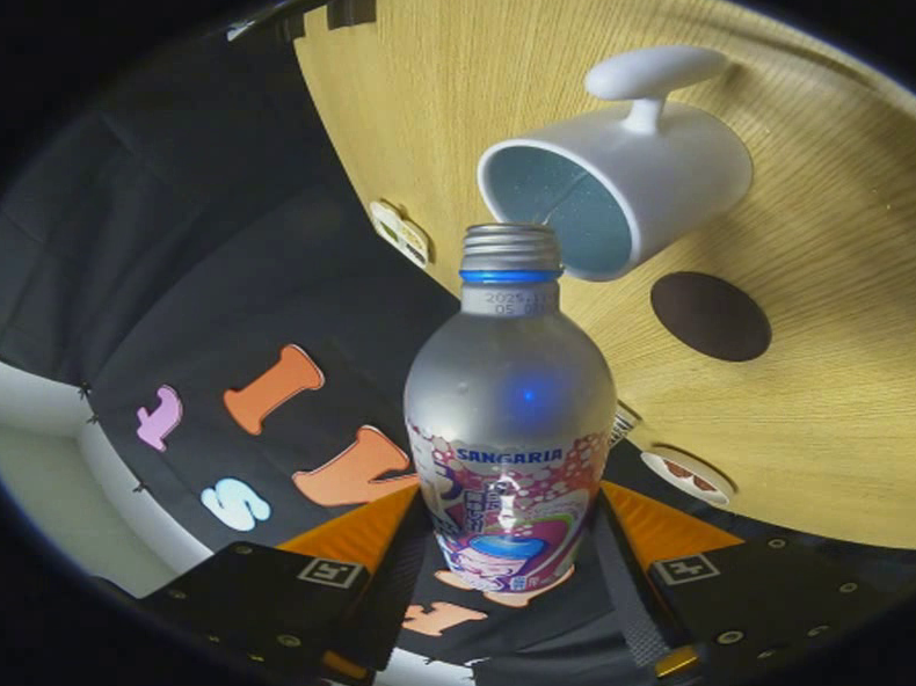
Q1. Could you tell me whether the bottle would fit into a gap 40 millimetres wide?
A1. nope

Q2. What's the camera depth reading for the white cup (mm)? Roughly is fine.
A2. 90 millimetres

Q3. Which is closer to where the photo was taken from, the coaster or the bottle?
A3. the bottle

